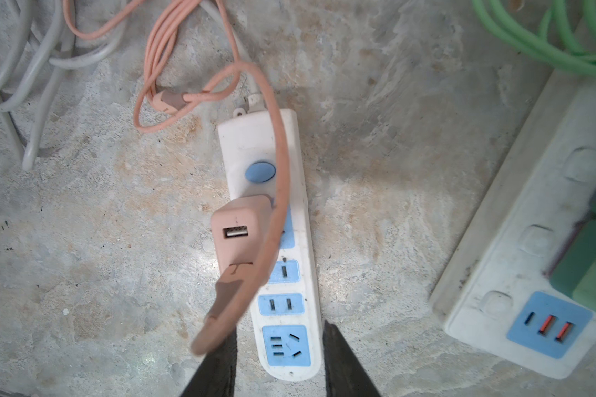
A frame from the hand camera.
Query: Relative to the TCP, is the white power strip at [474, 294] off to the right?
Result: Yep.
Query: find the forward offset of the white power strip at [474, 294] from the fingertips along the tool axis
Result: 4.6 centimeters.
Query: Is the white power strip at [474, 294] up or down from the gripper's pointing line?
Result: Down.
